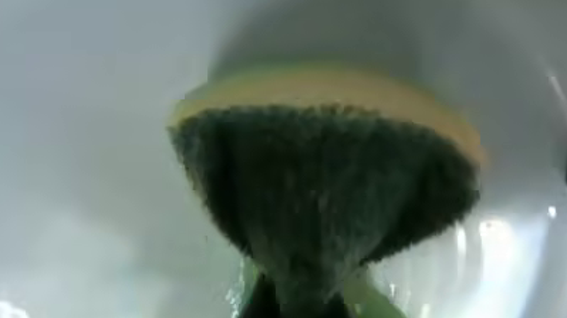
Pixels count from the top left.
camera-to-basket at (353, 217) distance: basket not found
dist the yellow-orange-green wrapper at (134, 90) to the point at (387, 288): not in the image
real distance the point at (120, 274) to the point at (408, 287): 7.0 cm
lens-to-point at (564, 61) distance: 10.1 cm
the sponge at (327, 176)/the point at (454, 243) closer to camera: the sponge at (327, 176)
